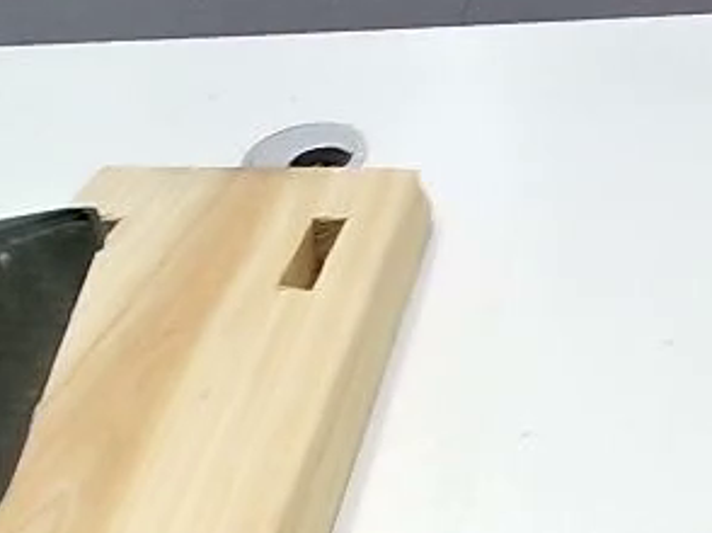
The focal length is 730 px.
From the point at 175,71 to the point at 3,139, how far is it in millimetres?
97

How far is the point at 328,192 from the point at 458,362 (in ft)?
0.30

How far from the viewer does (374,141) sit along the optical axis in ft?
1.12

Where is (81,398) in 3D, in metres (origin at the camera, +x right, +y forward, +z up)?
(-0.080, 0.239, -0.038)

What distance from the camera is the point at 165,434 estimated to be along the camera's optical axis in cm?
22.0

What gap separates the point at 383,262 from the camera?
0.25m

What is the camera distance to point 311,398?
0.22m

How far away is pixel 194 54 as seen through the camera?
46.0 centimetres

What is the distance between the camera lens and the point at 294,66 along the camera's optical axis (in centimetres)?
42.1

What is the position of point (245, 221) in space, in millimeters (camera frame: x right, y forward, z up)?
(-41, 286, 18)

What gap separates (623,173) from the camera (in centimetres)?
28.7

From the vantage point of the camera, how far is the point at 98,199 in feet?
1.06

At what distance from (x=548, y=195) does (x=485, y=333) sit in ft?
0.25

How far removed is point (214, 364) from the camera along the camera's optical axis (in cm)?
23.5

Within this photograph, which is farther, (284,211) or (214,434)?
(284,211)

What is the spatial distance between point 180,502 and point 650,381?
0.13 meters

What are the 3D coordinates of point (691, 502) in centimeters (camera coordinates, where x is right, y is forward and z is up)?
(8.4, 18.2, -5.9)

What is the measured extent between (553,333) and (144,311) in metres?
0.14

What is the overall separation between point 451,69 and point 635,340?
208mm
